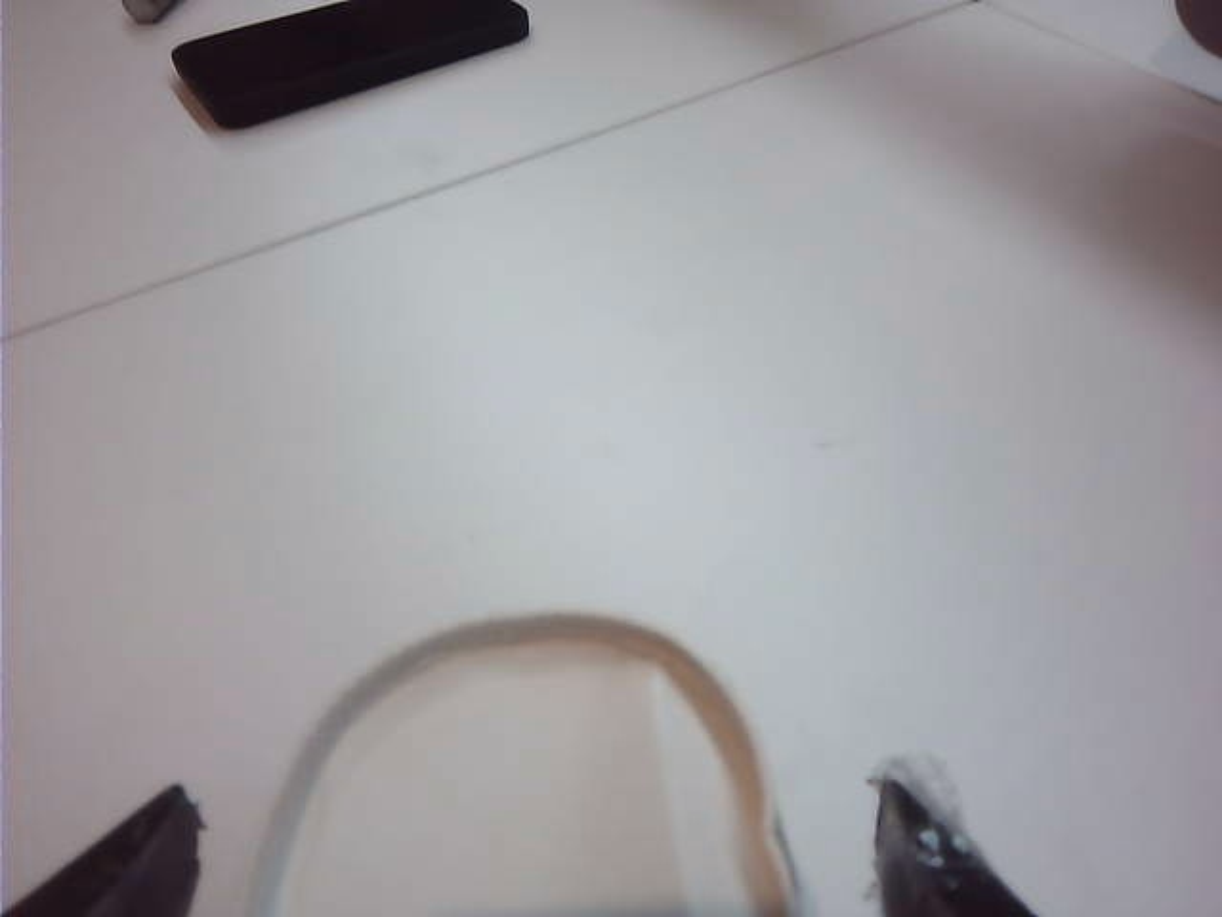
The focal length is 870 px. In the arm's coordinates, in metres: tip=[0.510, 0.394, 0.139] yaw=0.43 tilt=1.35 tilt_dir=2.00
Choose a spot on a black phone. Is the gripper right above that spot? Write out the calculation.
Black phone: pixel (260, 71)
Going straight down, the gripper lands: below the picture
Gap right in the picture ≈ -0.167 m
Gap up in the picture ≈ 0.369 m
Picture right, in the arm's axes = (cos(yaw), sin(yaw)) = (cos(0.43), sin(0.43)) = (0.909, 0.417)
Picture up, in the arm's axes = (-sin(yaw), cos(yaw)) = (-0.417, 0.909)
Move = gap right × picture right + gap up × picture up = -0.167 × (0.909, 0.417) + 0.369 × (-0.417, 0.909) = (-0.306, 0.266) m
Target = tip + move = (0.510, 0.394) + (-0.306, 0.266) = (0.204, 0.660) m
Distance to move = √((-0.306)² + 0.266²) = 0.405 m
Lined up (within 0.02 m)? 0.405 ≥ 0.02, so no
